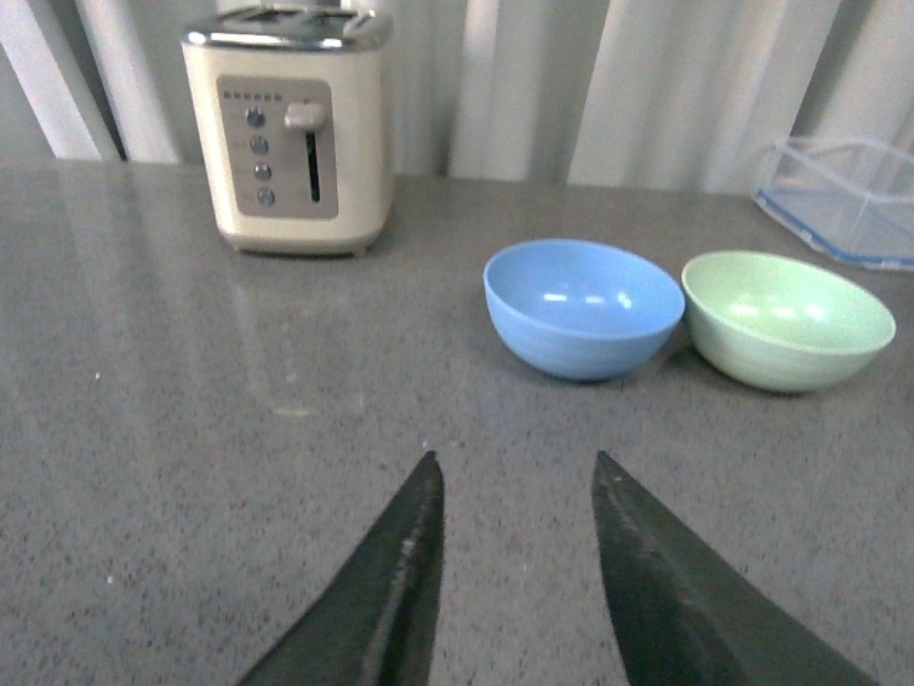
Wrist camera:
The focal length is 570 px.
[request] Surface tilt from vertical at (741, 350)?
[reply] 19°
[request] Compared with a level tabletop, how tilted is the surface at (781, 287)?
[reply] 62°
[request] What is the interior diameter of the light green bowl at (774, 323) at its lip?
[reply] 0.127 meters
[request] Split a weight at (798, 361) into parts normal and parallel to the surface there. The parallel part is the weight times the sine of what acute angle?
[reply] 69°
